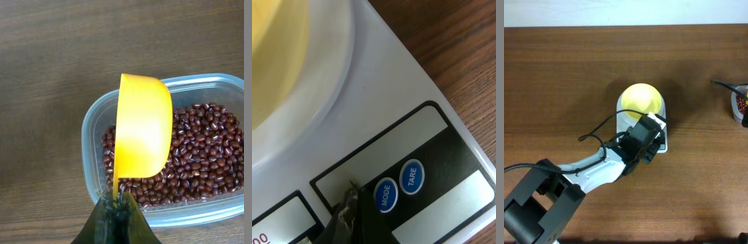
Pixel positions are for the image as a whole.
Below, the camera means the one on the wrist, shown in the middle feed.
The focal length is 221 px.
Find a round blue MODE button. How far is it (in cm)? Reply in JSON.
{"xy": [385, 194], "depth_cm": 9.9}
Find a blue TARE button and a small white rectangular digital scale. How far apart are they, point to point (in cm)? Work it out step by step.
Blue TARE button: at (412, 177), depth ≈ 9.9 cm
Small white rectangular digital scale: at (390, 95), depth ≈ 10.4 cm
Offset across the image ≈ 3.9 cm
Depth offset = 10.4 − 9.9 = 0.5 cm
Distance = √(offset across the image² + depth offset²) = √(3.9² + 0.5²) = 3.9 cm
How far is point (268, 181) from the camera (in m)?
0.10
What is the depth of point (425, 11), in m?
0.14
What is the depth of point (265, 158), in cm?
9.1
